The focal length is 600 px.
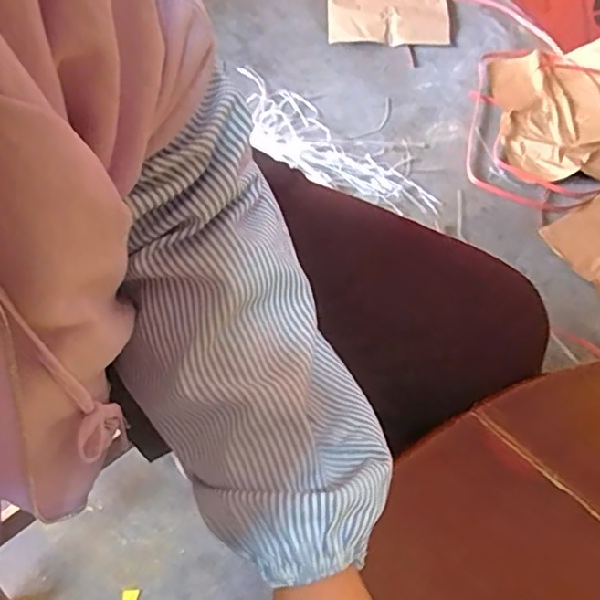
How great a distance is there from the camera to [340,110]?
128.5cm

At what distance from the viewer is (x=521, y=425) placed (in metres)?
0.42

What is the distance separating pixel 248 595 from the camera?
0.81 metres

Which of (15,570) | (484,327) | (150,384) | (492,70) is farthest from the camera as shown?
(492,70)

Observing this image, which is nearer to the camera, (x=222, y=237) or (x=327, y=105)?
(x=222, y=237)

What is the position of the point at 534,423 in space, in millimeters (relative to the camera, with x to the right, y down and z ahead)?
(160, 85, 421)

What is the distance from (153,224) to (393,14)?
1314mm

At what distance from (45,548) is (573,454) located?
70.9 cm

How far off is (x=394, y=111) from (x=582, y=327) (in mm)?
577

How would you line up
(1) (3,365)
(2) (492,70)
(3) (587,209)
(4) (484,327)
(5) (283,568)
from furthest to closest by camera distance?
(2) (492,70)
(3) (587,209)
(4) (484,327)
(5) (283,568)
(1) (3,365)

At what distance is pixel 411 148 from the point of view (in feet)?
4.10

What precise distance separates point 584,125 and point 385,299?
1.07 meters

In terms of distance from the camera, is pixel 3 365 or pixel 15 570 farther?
pixel 15 570

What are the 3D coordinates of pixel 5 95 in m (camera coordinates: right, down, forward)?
(-0.080, -0.055, 0.162)

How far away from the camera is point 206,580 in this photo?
80.5cm

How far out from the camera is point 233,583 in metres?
0.81

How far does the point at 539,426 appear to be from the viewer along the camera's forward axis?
0.42 m

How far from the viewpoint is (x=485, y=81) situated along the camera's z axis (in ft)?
4.46

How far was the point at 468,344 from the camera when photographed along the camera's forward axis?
0.43 m

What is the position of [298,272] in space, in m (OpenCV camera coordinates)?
(-0.001, -0.015, 0.343)

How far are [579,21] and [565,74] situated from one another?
0.492ft

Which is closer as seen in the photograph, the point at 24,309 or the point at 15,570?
the point at 24,309

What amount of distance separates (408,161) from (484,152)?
0.16m
